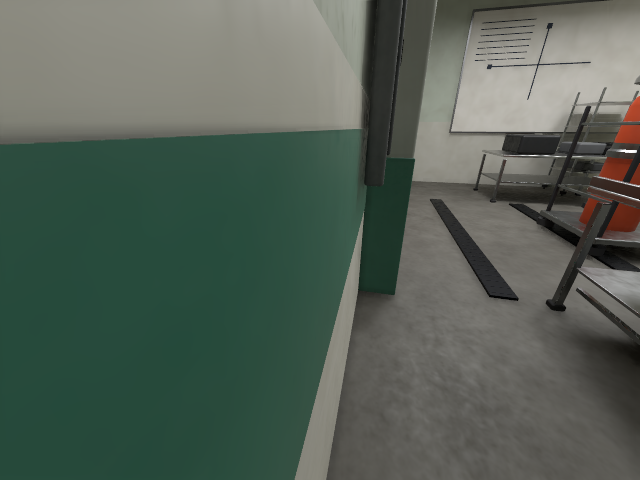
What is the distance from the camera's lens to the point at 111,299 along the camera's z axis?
0.086 meters

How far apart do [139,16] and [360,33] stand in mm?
824

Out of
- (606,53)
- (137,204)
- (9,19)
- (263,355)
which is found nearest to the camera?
(9,19)

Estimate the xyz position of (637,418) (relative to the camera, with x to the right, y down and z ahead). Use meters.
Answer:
(1.467, 0.825, 1.159)

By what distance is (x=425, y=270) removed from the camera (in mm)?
2357

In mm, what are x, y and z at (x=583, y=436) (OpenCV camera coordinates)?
(1146, 855, 1091)

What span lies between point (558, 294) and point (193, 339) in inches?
97.42

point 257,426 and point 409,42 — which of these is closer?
point 257,426

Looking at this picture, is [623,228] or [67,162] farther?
[623,228]

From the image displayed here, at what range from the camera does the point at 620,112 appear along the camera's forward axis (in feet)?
16.045

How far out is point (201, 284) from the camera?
0.130 metres

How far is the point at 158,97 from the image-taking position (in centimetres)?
10.1

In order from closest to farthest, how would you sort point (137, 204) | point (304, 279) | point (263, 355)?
point (137, 204)
point (263, 355)
point (304, 279)

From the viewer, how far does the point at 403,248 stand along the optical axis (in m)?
2.786

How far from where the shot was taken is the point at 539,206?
14.073ft

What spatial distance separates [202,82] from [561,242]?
158.95 inches

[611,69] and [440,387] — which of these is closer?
[440,387]

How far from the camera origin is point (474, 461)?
100.8cm

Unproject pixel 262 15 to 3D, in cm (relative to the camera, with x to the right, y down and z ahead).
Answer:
(-4.0, -15.5, 17.3)

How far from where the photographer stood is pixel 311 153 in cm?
30.8

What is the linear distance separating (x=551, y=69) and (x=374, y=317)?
21.127ft

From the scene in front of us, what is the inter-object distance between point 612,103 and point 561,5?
198.9 cm

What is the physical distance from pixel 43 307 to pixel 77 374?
2.5 cm
